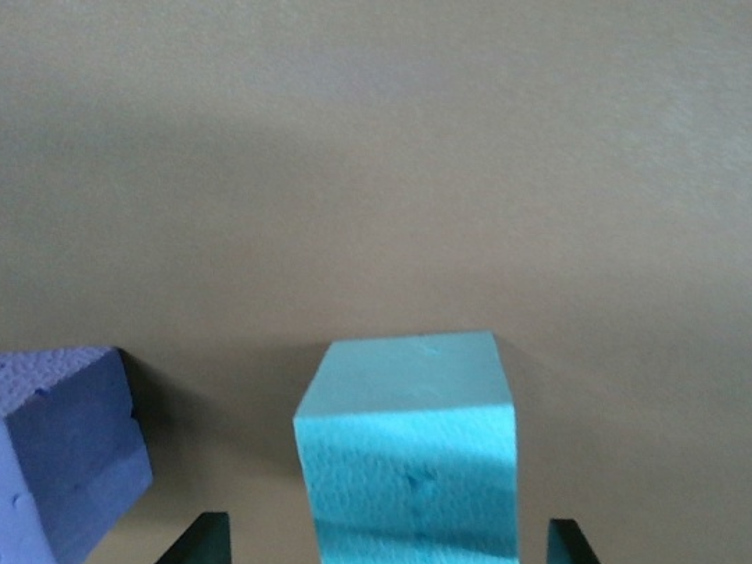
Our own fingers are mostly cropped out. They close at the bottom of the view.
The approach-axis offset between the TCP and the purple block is 0.7 cm.
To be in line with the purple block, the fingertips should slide 10.4 cm to the left.
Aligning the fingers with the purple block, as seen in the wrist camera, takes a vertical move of 2.2 cm up.
